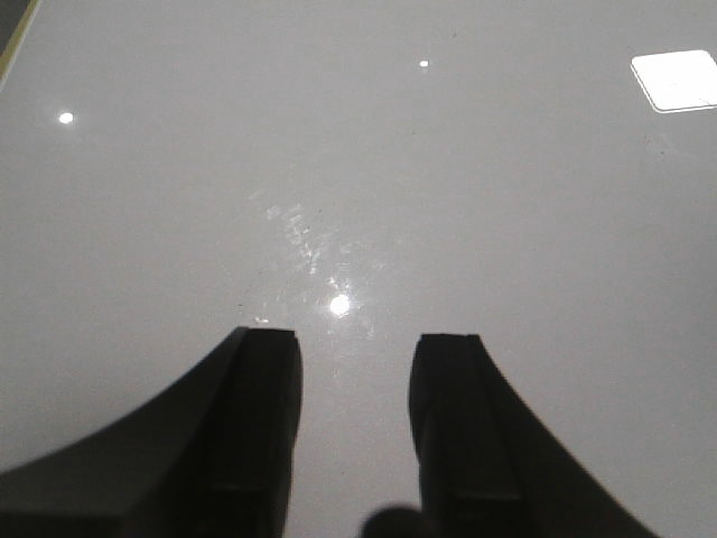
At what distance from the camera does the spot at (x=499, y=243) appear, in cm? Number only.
40.2

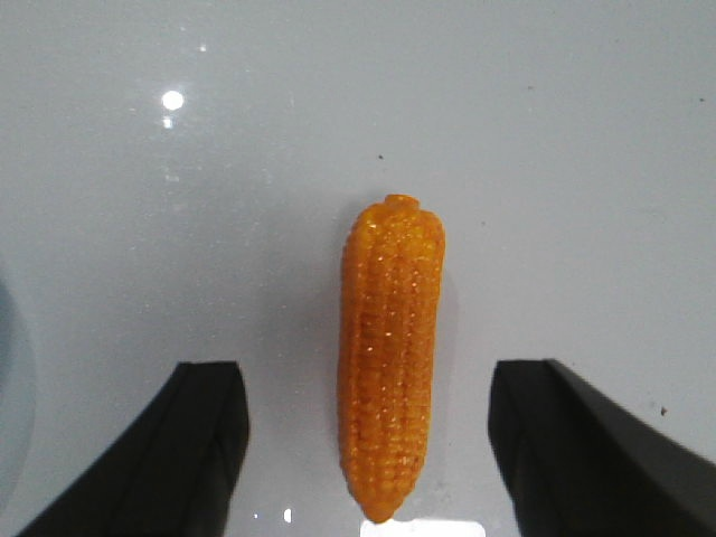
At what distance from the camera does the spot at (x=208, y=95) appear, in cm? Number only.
29.5

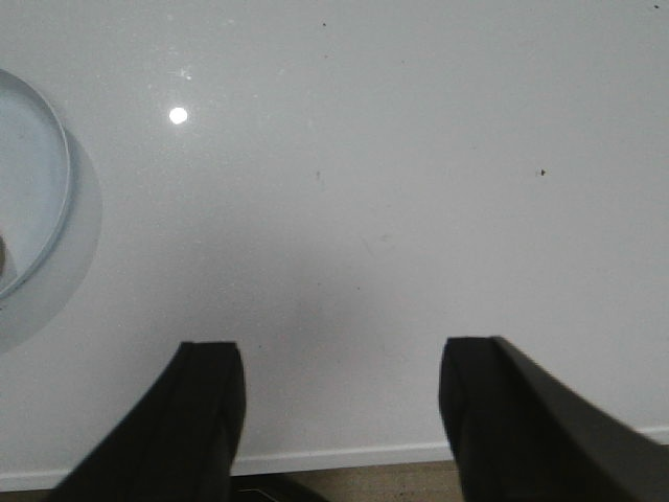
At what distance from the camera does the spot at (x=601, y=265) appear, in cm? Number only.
33.1

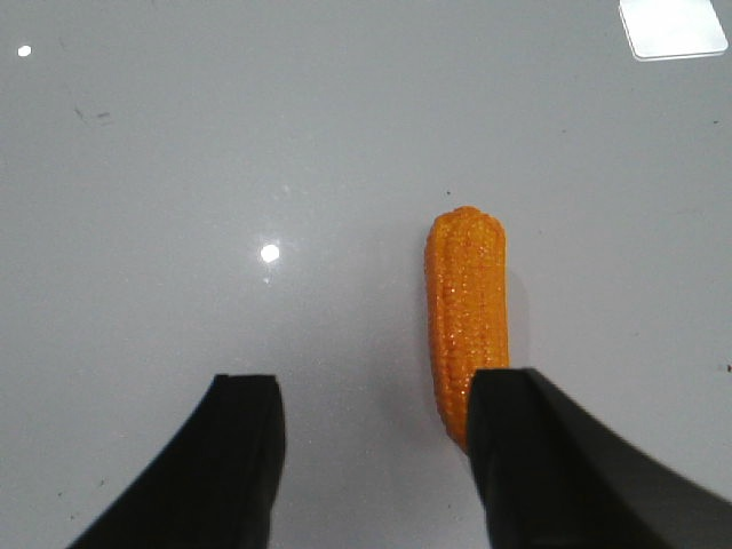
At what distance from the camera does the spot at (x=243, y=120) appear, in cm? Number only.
42.8

